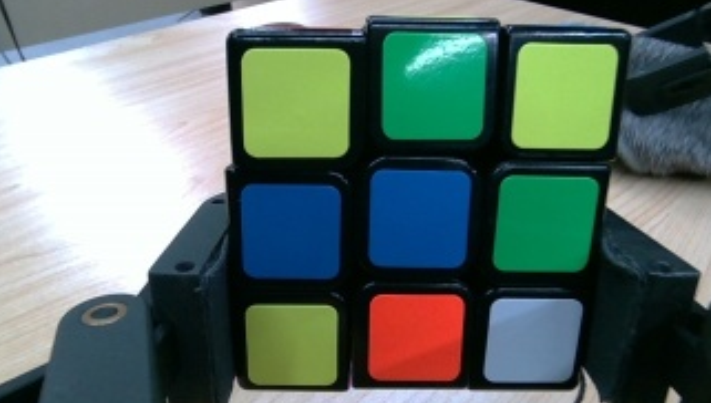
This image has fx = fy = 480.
In the real scene, the surface at column 528, row 324 and the cube at column 421, row 202 are separated by 1.2 inches, point to point.
distance from the grey cloth at column 703, row 133 to the surface at column 295, row 335 is roughly 10.1 inches
Between the grey cloth at column 703, row 133 and the surface at column 528, row 324, the one more in the foreground is the surface at column 528, row 324.
